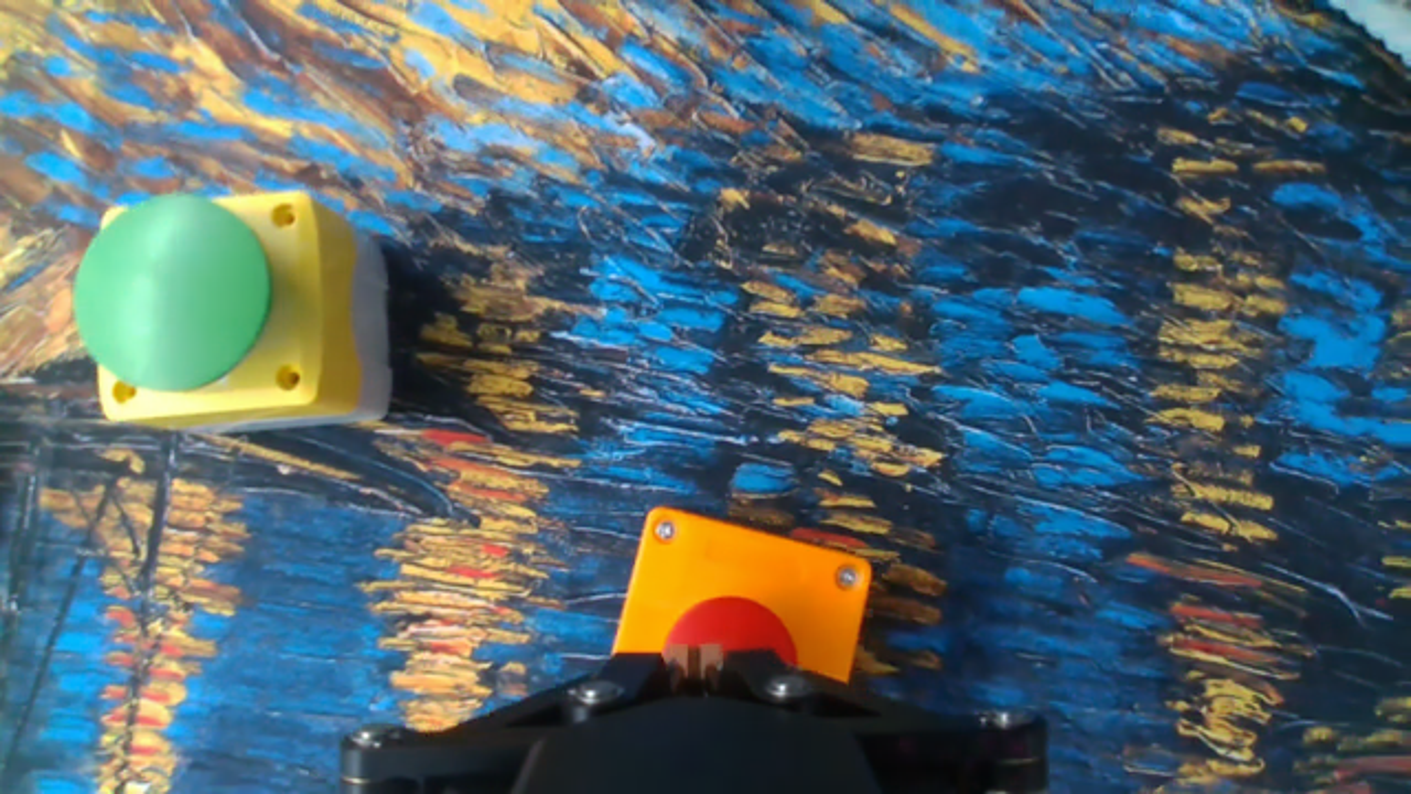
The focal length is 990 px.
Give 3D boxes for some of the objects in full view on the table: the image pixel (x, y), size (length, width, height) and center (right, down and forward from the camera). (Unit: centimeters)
1. yellow box with green button: [250, 312]; [7.3, 7.3, 8.8]; [-15.4, -2.6, 34.1] cm

